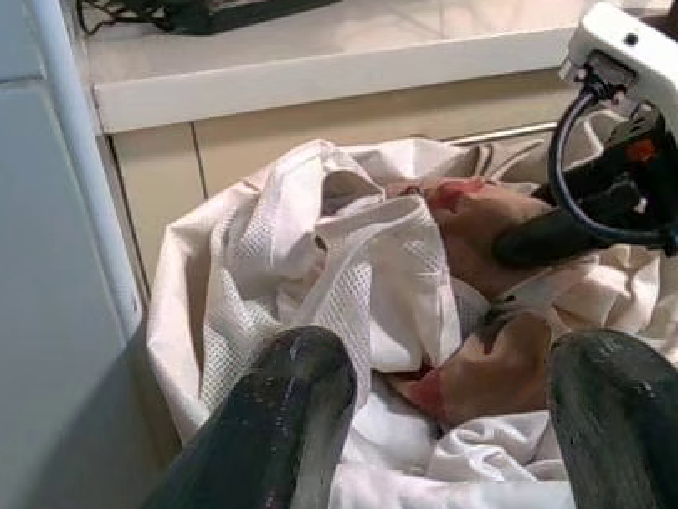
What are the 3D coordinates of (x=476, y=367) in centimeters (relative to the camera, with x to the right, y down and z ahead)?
(7.1, 5.8, 34.4)

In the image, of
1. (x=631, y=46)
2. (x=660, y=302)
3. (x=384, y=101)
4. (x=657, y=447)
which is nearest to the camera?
(x=657, y=447)

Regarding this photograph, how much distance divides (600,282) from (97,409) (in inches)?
10.95

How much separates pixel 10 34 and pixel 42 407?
0.187 meters

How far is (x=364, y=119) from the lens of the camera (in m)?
0.655

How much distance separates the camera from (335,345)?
0.094m

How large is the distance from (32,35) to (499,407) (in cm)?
26.6

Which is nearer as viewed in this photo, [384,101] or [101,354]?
[101,354]

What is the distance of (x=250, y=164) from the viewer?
0.633 m

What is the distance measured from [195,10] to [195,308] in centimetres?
49.3

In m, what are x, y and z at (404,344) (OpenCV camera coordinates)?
(0.034, 0.047, 0.351)

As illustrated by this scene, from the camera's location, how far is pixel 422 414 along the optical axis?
0.349 meters

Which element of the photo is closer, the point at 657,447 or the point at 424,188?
the point at 657,447

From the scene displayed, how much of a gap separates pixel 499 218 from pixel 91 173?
20.2 centimetres

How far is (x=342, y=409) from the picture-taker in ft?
0.307

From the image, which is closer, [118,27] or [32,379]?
[32,379]

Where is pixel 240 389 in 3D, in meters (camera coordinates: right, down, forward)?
(-0.011, 0.016, 0.079)

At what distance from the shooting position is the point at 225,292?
34.8cm

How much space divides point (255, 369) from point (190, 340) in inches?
9.70

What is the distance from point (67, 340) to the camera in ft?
1.145

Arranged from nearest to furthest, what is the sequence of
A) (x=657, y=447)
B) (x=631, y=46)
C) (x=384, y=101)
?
1. (x=657, y=447)
2. (x=631, y=46)
3. (x=384, y=101)

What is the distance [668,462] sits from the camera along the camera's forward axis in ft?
0.206

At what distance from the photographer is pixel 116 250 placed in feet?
1.113
